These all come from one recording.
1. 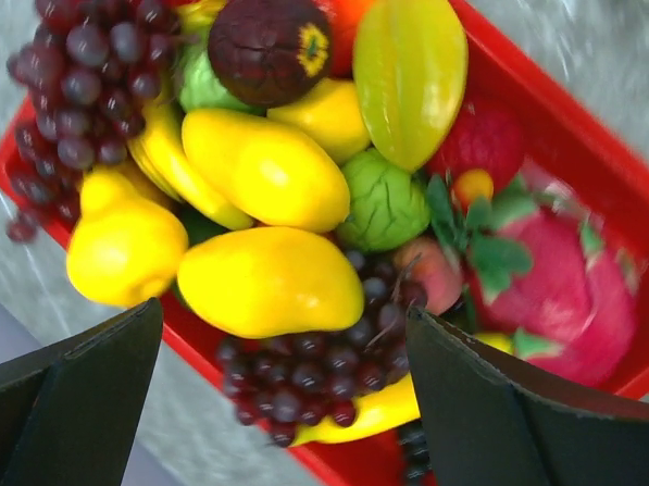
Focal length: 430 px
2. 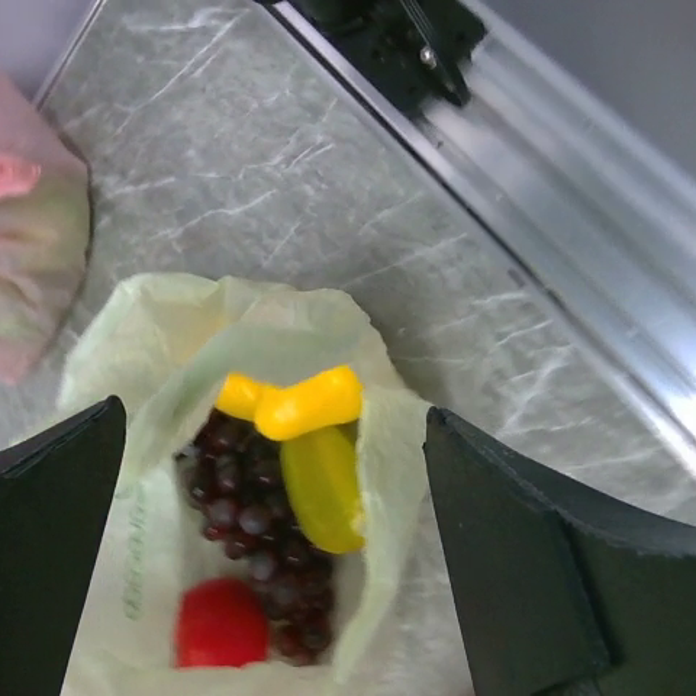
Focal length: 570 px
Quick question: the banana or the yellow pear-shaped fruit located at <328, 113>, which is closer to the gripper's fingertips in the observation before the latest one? the yellow pear-shaped fruit
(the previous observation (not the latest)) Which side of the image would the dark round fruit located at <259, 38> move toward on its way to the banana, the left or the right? left
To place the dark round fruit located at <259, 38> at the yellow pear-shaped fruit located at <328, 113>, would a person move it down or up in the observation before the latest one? down
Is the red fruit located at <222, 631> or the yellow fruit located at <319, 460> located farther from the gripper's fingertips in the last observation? the red fruit
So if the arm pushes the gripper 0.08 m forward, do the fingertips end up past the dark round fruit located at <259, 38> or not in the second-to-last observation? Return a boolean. false
